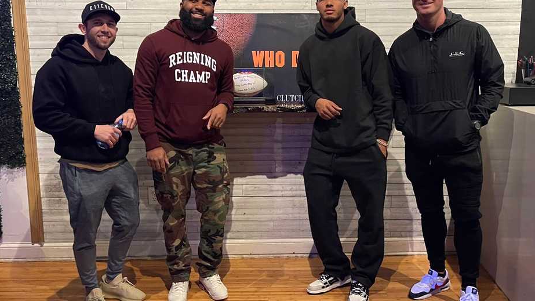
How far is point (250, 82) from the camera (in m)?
2.850
